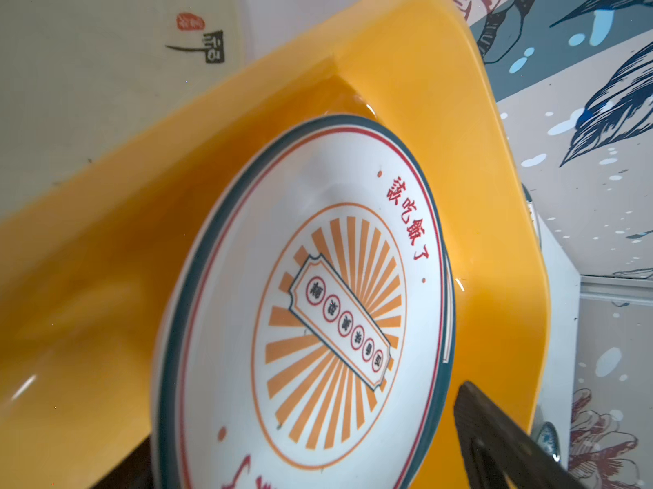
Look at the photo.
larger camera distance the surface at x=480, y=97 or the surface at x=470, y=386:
surface at x=480, y=97
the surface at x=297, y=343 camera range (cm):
10
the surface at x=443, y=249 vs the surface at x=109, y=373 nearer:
surface at x=109, y=373
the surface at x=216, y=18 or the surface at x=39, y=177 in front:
surface at x=39, y=177
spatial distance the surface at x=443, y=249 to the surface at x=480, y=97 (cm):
8
